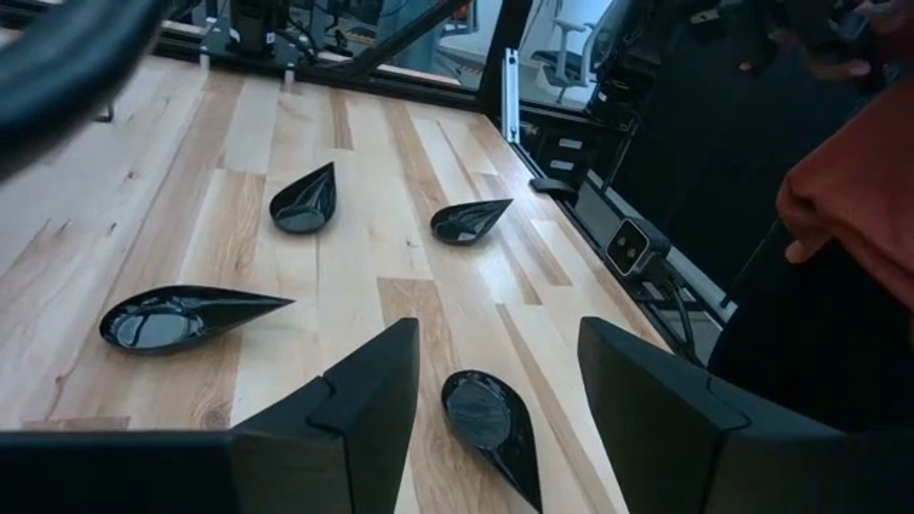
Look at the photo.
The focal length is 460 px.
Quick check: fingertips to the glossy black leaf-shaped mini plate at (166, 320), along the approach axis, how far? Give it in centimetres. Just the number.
13.2

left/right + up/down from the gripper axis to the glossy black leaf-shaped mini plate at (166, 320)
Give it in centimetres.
17.4 to the left, 6.3 down

